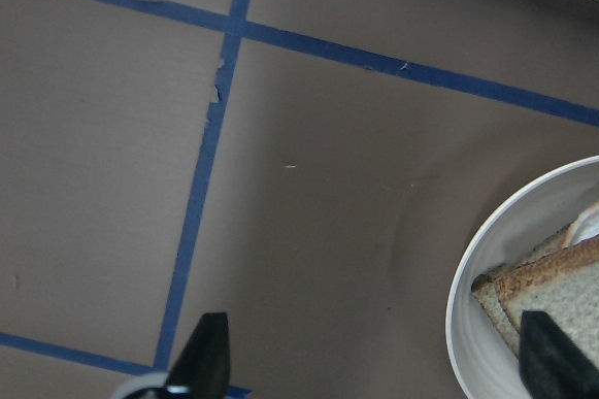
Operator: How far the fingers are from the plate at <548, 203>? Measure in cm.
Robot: 17.4 cm
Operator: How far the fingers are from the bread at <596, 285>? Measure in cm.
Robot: 16.5 cm
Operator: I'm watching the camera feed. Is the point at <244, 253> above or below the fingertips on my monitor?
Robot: above
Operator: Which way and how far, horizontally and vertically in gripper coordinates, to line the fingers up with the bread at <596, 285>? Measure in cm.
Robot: 13.0 cm right, 2.5 cm down
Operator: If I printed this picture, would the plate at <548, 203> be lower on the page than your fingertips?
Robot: no
